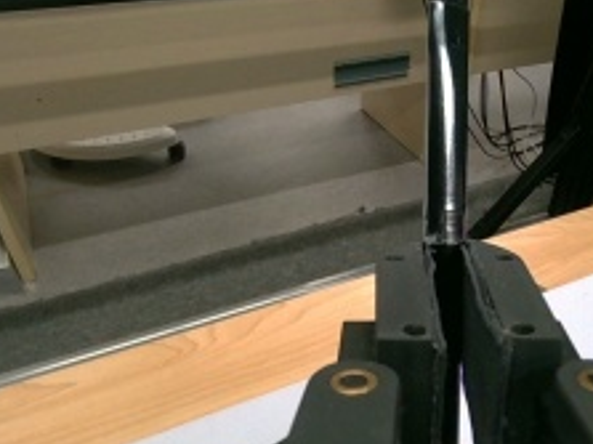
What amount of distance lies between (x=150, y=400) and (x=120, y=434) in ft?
0.094

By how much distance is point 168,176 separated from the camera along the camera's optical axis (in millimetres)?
1834

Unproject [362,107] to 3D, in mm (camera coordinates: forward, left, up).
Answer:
(2169, -256, 426)

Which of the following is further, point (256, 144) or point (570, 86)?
point (256, 144)

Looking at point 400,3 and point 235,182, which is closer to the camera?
point 400,3

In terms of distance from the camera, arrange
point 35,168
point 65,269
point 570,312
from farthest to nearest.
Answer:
point 35,168, point 65,269, point 570,312

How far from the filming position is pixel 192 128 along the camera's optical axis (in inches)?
82.79

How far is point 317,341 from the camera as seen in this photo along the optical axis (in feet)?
1.365

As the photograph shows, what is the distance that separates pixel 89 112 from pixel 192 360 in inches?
40.27

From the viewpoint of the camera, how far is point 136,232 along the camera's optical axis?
5.242 feet

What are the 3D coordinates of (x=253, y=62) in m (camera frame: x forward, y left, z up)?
(1.366, 0.090, 0.363)

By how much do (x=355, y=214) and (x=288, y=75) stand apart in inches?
16.59

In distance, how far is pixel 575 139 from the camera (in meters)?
1.339

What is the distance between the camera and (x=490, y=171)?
5.828 feet

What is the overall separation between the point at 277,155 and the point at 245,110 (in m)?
0.492

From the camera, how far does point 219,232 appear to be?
1.574 metres

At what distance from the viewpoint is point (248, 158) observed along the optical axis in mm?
1904
